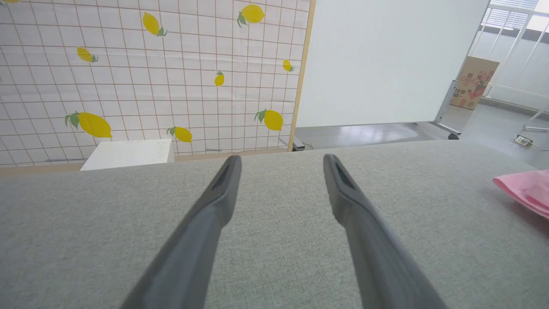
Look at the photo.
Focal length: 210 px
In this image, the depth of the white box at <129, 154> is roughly 64.4cm.
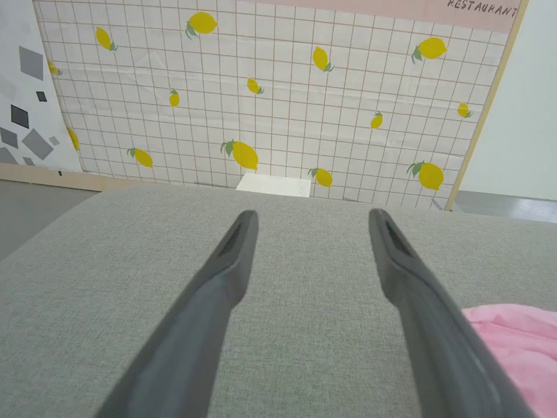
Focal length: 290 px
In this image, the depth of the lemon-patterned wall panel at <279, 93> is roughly 79.7cm.
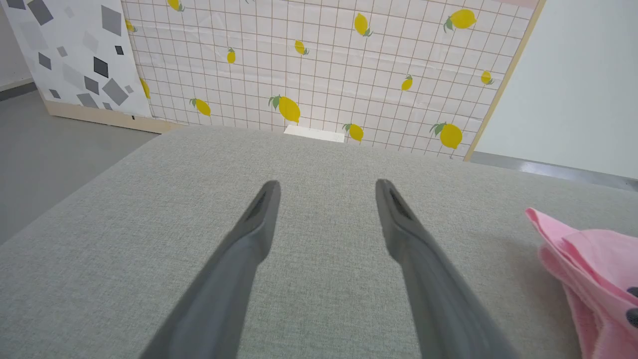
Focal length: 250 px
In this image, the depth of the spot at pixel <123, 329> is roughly 15.5cm.
